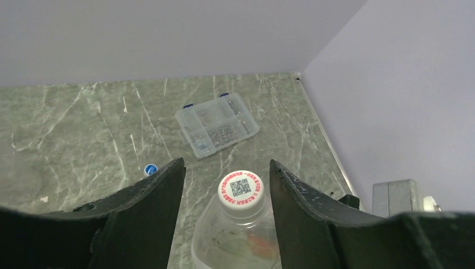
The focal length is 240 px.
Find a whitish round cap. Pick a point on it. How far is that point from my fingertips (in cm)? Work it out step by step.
Where the fingertips would meet: pixel (226, 164), depth ≈ 14.9 cm
Whitish round cap: pixel (241, 195), depth ≈ 14.8 cm
Forward = object depth − fingertip depth = 14.8 − 14.9 = -0.1 cm
Right of the fingertips ≈ 0.9 cm
Down from the fingertips ≈ 1.9 cm
Total distance = √(forward² + right² + down²) = √((-0.1)² + 0.9² + 1.9²) = 2.1 cm
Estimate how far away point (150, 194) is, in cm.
9.0
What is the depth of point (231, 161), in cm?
65.7
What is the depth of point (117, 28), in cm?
50.1
